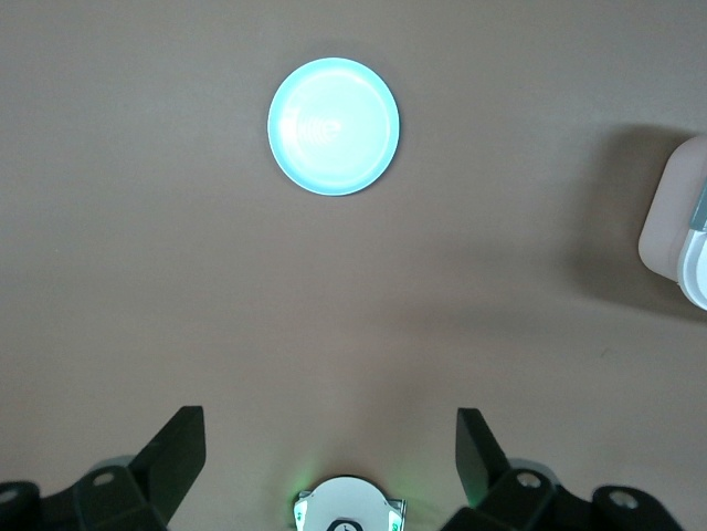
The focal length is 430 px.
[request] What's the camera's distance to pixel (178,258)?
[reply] Depth: 667 mm.
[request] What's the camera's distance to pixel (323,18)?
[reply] Depth: 583 mm.
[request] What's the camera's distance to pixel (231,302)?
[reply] Depth: 679 mm.
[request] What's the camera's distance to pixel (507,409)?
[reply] Depth: 695 mm.
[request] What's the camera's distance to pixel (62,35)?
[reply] Depth: 605 mm.
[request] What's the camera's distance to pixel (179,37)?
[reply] Depth: 597 mm.
